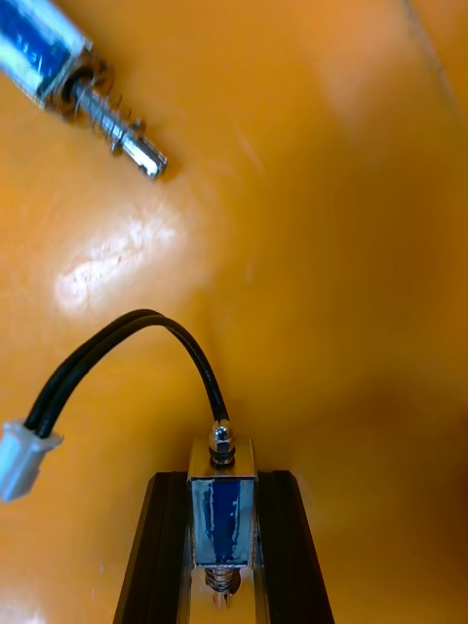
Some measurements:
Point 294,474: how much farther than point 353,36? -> 2.3 cm
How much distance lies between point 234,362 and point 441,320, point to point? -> 5.1 cm
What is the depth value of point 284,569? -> 6.8 cm
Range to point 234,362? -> 9.7 cm
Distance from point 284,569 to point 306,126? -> 8.9 cm
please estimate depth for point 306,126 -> 8.4 cm
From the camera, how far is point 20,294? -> 9.5 cm
